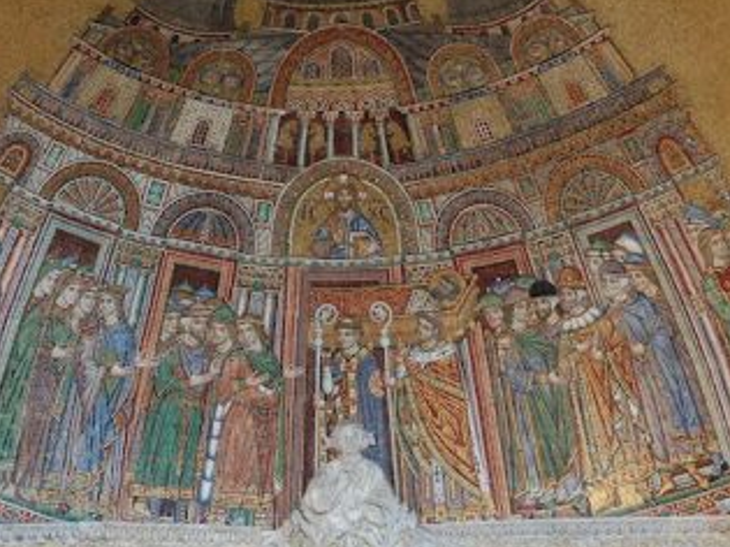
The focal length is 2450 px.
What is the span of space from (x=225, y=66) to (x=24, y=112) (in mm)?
998

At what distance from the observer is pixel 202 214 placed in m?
11.9

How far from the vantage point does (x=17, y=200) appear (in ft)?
37.7

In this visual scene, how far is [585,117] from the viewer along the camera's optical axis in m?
11.5

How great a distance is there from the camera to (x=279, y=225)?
12.0m

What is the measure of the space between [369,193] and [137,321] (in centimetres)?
128

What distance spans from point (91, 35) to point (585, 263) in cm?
258

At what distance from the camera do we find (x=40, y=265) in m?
11.6

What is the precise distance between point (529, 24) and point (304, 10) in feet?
3.51

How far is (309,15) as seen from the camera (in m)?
11.6

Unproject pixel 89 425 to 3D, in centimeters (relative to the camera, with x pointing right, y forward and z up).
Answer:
(-131, 1172, -72)

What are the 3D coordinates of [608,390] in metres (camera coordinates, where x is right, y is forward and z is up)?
(1.16, 11.74, -0.56)

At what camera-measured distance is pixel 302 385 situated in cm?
1196

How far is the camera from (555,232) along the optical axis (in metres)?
11.8

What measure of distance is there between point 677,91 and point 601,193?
685 millimetres

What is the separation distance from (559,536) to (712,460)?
0.80 m

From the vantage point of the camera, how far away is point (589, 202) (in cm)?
1170

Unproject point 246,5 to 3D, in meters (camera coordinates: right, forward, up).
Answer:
(-0.55, 11.47, 1.25)
